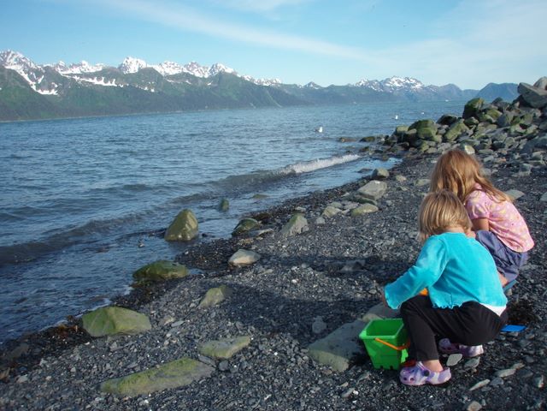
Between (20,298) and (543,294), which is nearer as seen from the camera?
(543,294)

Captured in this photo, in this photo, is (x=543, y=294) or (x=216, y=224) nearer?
(x=543, y=294)

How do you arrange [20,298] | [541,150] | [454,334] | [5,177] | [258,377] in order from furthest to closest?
[5,177] > [541,150] > [20,298] > [258,377] > [454,334]

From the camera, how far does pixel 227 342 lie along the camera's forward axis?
19.6 ft

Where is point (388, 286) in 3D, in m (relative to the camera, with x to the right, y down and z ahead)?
(1.20, 0.84, 4.41)

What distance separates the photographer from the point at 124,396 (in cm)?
521

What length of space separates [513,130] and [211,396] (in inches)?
1087

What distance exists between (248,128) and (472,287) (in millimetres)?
71184

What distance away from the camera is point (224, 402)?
15.7ft

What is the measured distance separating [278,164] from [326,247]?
19.7 meters

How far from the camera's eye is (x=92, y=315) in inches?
296

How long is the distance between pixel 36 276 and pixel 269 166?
62.0ft

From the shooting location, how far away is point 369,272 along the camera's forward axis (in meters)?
7.77

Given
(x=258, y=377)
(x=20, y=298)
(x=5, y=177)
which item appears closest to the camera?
(x=258, y=377)

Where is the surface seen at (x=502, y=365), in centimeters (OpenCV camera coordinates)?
(244, 170, 451)

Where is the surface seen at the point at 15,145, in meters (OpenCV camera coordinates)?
(-34.28, -8.02, 56.28)

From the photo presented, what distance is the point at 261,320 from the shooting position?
6.59 meters

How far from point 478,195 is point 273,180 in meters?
19.1

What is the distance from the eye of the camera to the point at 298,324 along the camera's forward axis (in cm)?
628

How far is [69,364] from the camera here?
6.43 meters

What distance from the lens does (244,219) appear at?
47.9 ft

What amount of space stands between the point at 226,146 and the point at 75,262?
31.2 metres

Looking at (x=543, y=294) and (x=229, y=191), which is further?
(x=229, y=191)
